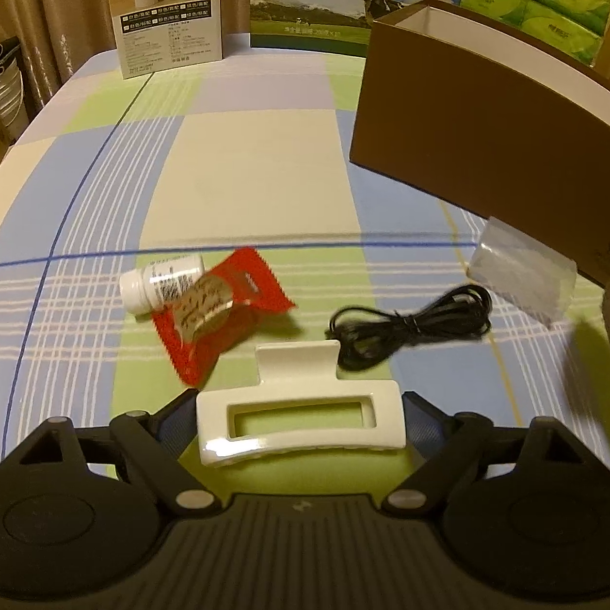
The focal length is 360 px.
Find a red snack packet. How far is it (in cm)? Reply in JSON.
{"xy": [229, 300], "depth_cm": 16.4}
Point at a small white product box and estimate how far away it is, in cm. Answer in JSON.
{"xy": [156, 36], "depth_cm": 31.6}
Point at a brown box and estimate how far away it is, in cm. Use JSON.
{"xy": [471, 112], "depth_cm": 18.8}
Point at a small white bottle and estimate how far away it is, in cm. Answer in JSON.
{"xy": [156, 285], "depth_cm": 17.9}
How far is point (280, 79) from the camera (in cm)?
34.9
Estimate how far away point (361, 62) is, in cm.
39.6
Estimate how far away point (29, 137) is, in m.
0.288
